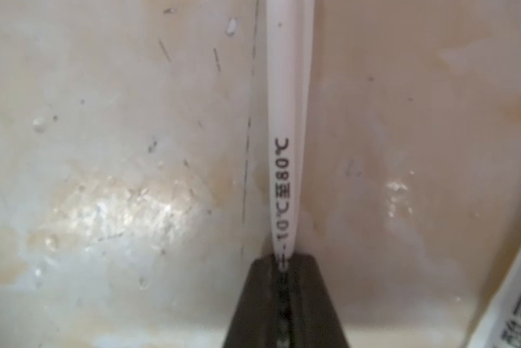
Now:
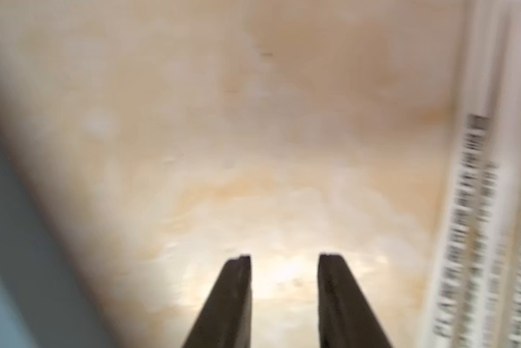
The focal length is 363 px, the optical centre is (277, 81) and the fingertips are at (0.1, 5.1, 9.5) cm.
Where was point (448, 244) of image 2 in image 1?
[509, 320]
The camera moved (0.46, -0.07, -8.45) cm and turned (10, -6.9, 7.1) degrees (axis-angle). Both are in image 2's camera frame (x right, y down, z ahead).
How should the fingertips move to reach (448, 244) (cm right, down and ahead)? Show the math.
Match in image 1: (509, 320)
Lens distortion: small
Without the rotation = (509, 320) rotated by (-10, 6.9, -7.1) degrees = (660, 414)
Disparity in x = 660 − 448 = 212 px
Pixels from centre = 660 − 277 = 383 px
Depth = (focal length × move right − pixels from centre × move ahead) / disparity = (363 × 0.46 − 383 × (-8.45)) / 212 = (166.98 − (-3236.35)) / 212 = 3403.33 / 212 = 16.1 cm
Right of the camera ≈ 7.6 cm
Down from the camera ≈ 6.7 cm
From the fingertips = (right, down, depth) − fingertips = (7.6, 6.7, 16.1) − (0.1, 5.1, 9.5) = (7.5, 1.6, 6.6) cm
Between the fingers? no
